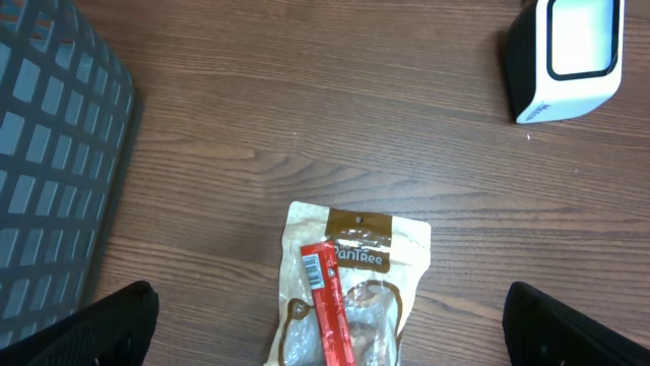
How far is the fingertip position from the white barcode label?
about 23.6 centimetres

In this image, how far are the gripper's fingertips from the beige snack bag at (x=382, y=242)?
about 26.0 centimetres

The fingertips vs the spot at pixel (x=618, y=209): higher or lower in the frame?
lower

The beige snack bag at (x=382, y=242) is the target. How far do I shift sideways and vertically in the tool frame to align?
right: 5.9 centimetres / down: 13.5 centimetres

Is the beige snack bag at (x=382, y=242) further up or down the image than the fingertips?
up

